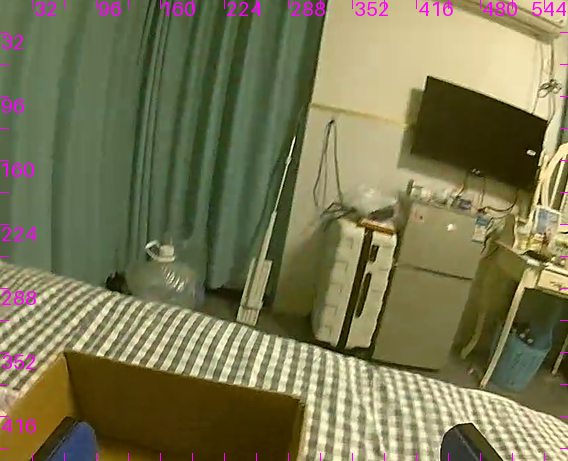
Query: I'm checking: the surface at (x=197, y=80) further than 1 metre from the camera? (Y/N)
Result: Y
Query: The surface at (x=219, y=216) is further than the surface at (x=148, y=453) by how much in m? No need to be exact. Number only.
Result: 1.9
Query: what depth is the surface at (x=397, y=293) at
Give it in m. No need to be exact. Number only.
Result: 1.8
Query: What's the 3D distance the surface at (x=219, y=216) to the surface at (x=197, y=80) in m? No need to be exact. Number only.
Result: 0.8
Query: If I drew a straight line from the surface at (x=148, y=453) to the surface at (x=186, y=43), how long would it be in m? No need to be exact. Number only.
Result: 2.2
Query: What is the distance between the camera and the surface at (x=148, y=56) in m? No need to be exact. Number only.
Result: 2.1
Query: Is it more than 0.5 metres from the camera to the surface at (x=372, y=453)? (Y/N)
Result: N
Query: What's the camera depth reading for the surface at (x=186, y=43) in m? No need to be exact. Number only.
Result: 2.1
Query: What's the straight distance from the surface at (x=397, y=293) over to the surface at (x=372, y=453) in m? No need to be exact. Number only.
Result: 1.5
